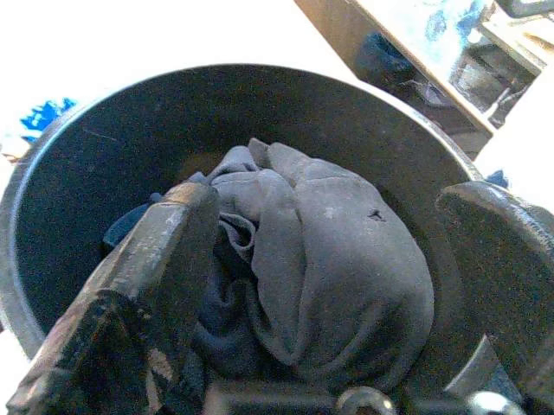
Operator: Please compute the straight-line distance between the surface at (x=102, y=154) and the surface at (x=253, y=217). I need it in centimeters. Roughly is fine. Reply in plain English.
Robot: The surface at (x=253, y=217) lies at a distance from the surface at (x=102, y=154) of about 13 cm.
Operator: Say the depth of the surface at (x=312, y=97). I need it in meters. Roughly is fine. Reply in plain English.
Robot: The camera sees the surface at (x=312, y=97) at a depth of 0.32 m.
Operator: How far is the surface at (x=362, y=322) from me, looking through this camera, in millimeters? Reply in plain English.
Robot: The surface at (x=362, y=322) is at a depth of 190 mm.
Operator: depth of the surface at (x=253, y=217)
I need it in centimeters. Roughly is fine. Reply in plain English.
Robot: From the viewpoint of this photo, the surface at (x=253, y=217) is 30 cm away.
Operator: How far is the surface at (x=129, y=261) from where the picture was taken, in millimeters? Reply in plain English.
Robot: Along the camera's viewing axis, the surface at (x=129, y=261) is 63 mm out.
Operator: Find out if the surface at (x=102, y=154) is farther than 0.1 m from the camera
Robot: Yes.
